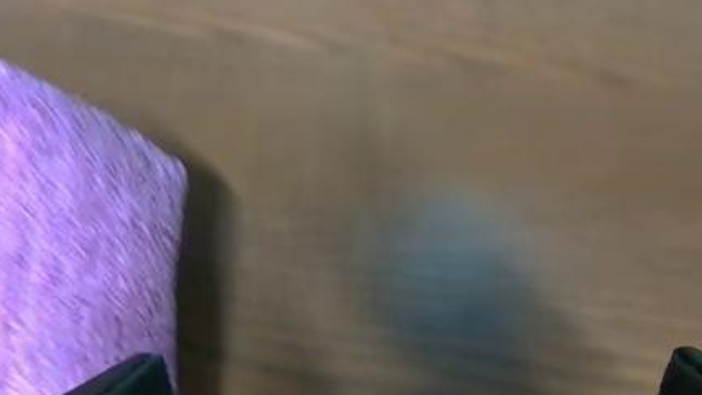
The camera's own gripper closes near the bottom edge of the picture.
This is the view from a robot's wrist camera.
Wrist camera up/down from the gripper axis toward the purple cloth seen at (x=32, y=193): up
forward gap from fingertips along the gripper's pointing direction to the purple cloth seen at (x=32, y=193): 0.052 m
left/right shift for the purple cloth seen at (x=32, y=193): left 0.097 m
